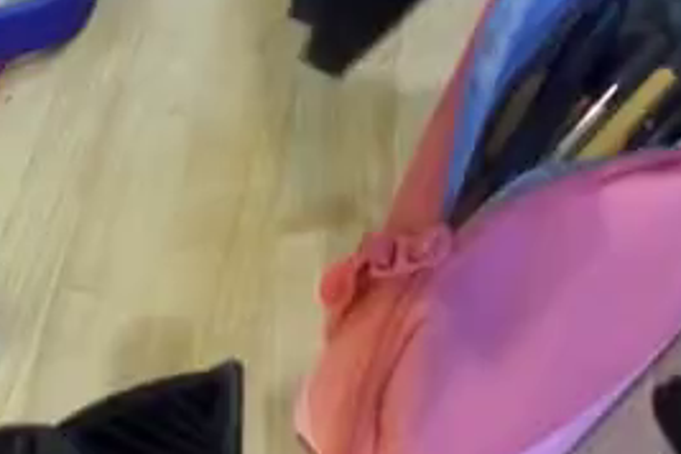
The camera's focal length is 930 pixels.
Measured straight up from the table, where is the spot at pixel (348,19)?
17.7 centimetres

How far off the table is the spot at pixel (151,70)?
0.0 centimetres

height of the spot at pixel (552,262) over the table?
7.6 centimetres

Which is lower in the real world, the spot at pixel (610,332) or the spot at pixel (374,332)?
the spot at pixel (610,332)

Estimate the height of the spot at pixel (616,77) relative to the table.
4.3 centimetres

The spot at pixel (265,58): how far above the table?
0.0 centimetres

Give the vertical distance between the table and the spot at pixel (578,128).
3.9 centimetres

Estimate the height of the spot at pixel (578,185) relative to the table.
9.1 centimetres

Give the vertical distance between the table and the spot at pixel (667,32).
4.8 centimetres

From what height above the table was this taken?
29.4 centimetres

